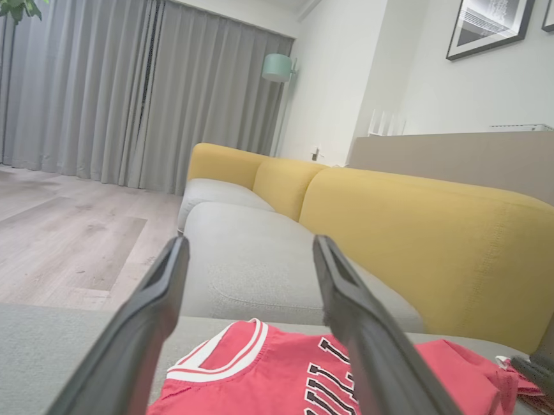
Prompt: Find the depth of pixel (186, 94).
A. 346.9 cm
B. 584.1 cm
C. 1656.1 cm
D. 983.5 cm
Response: A

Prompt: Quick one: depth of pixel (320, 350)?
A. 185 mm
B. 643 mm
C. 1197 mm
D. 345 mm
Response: D

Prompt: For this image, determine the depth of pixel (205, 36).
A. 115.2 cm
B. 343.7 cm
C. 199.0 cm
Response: B

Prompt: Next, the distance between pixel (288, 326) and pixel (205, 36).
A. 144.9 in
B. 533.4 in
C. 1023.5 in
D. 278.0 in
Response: A

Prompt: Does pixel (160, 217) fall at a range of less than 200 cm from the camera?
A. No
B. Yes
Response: A

